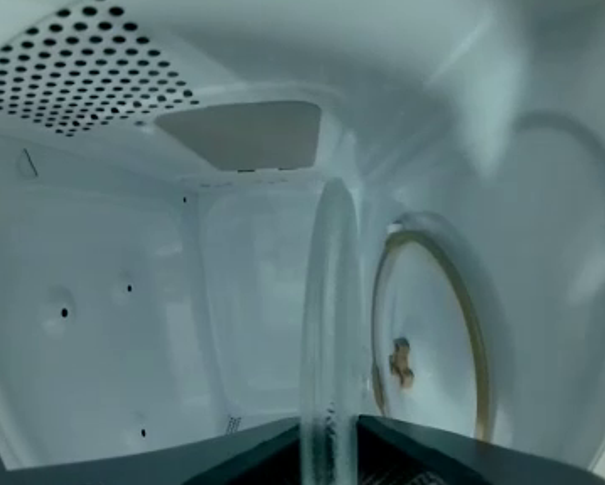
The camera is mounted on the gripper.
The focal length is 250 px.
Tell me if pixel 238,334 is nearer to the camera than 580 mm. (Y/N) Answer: Y
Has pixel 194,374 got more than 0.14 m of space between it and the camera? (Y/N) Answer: Y
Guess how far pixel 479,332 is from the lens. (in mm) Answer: 78 mm
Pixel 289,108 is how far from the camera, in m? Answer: 0.103 m
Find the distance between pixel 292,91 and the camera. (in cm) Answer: 9.1 cm
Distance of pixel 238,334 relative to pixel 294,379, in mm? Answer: 89 mm
